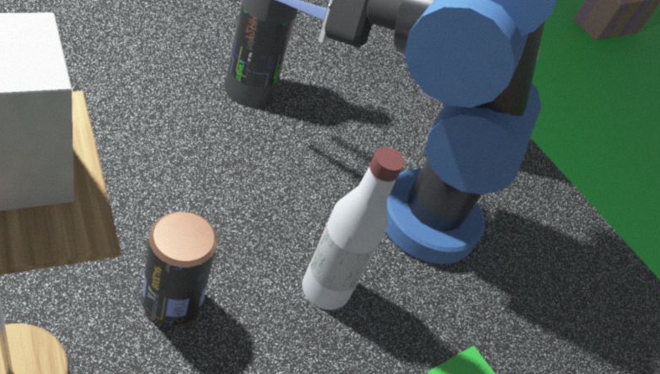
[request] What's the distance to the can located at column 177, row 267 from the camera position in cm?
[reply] Approx. 62.9 cm
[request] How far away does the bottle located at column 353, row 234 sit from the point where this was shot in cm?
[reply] Approx. 68.0 cm
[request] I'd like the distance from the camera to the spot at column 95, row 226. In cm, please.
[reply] Approx. 42.6 cm
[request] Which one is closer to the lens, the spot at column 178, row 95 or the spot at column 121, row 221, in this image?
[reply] The spot at column 121, row 221
